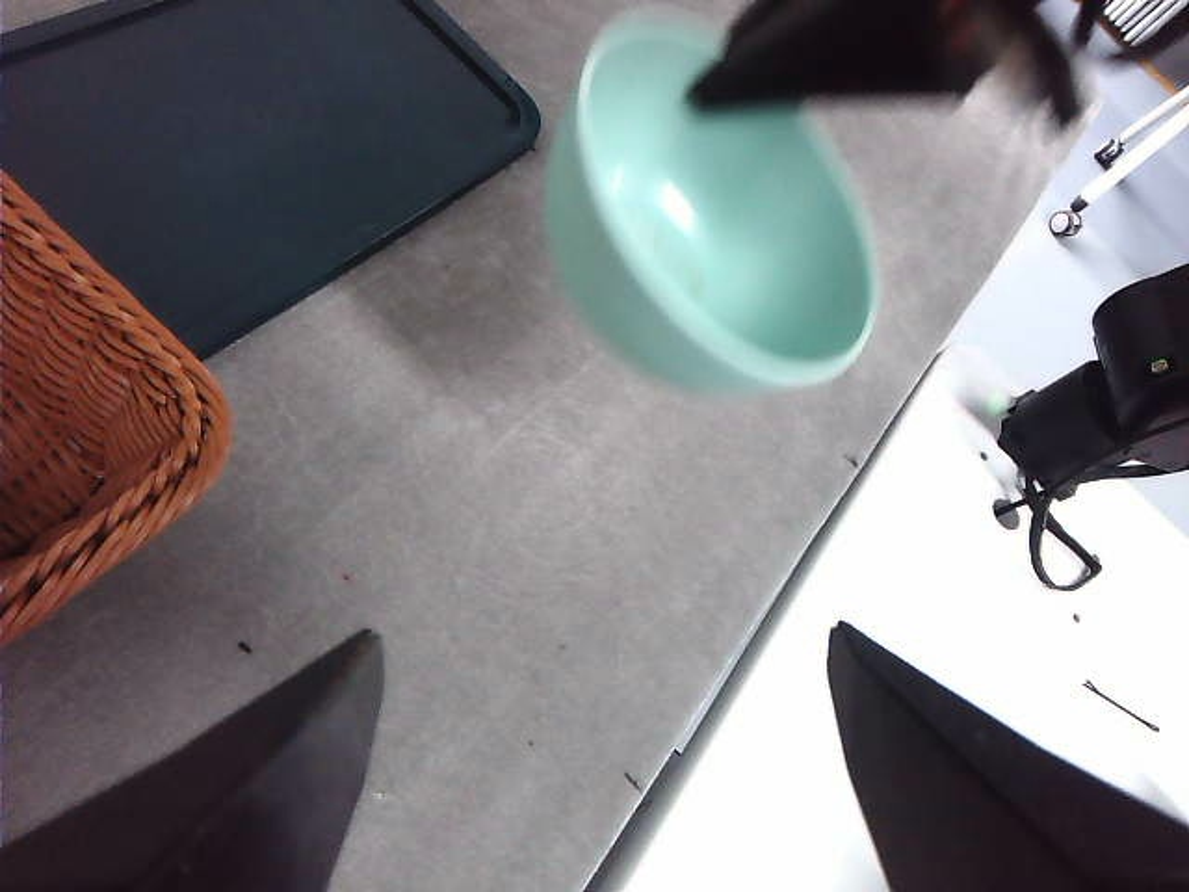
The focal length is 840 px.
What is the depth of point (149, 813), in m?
0.077
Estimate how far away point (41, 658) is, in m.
0.277
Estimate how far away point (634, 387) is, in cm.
42.7
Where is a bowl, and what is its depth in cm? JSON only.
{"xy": [745, 223], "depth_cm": 34.8}
